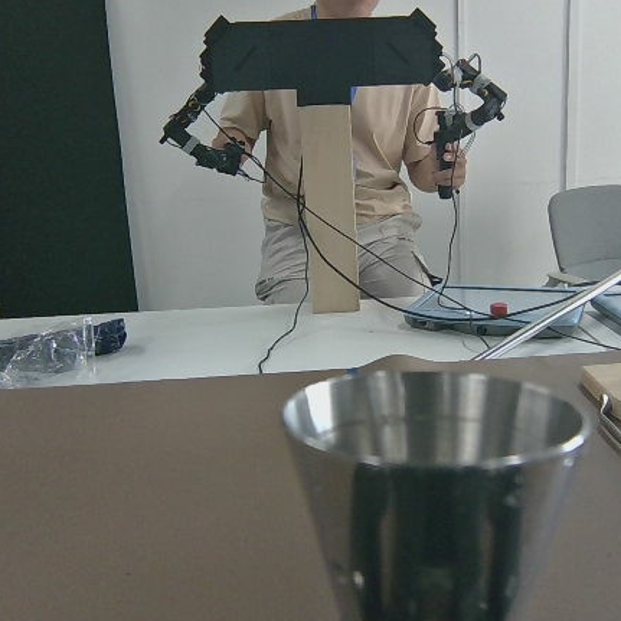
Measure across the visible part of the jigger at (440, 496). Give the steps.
Real size ~ 8.5 cm
Endpoints: (307, 496), (564, 496)
Apparent size = 564 - 307 = 257 px
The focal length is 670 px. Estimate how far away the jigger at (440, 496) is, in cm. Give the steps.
Depth = focal length * real size / apparent size = 670 * 8.5 / 257 = 22.2 cm
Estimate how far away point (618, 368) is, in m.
0.63
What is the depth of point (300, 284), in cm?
158.2
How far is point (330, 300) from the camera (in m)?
1.30
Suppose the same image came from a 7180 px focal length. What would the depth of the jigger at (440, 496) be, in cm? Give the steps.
Depth = focal length * real size / apparent size = 7180 * 8.5 / 257 = 237.5 cm
